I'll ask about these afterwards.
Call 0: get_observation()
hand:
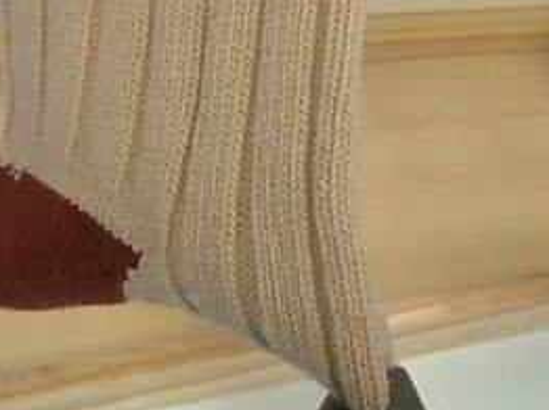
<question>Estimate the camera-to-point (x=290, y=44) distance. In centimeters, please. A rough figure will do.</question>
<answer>11 centimetres</answer>
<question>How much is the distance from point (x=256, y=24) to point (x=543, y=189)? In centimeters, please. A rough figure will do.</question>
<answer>47 centimetres</answer>
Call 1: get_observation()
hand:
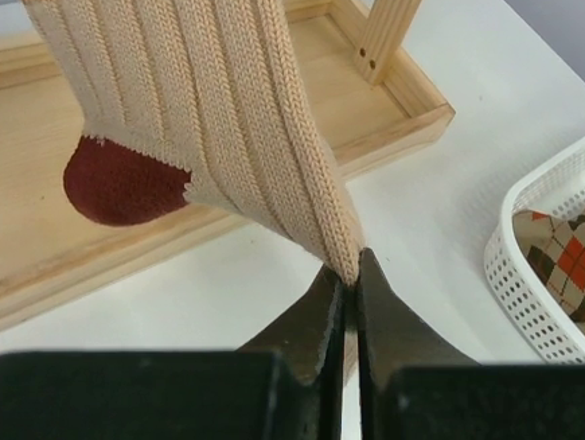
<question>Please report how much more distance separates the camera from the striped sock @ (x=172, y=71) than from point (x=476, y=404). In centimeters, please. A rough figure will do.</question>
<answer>9 centimetres</answer>
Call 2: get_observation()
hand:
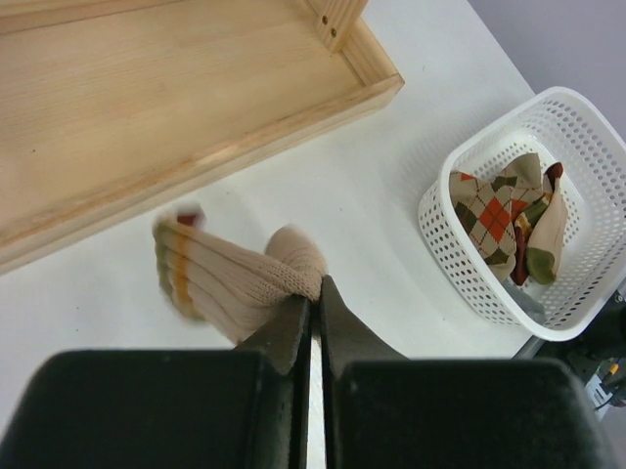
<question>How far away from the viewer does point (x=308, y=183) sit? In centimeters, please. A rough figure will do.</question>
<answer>45 centimetres</answer>
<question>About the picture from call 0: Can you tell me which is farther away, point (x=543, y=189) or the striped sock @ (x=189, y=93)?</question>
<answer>point (x=543, y=189)</answer>
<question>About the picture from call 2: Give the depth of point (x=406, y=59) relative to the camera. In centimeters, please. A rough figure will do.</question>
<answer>57 centimetres</answer>
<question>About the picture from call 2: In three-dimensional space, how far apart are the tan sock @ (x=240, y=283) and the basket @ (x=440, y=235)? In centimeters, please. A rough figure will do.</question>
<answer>34 centimetres</answer>
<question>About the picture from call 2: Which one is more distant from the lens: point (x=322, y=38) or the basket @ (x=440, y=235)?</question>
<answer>point (x=322, y=38)</answer>
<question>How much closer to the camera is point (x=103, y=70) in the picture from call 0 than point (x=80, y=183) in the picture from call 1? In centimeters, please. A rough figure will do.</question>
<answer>3 centimetres</answer>
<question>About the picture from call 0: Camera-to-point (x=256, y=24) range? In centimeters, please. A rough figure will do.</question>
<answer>12 centimetres</answer>
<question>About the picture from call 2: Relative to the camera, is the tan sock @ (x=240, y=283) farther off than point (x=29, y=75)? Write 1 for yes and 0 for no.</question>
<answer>0</answer>
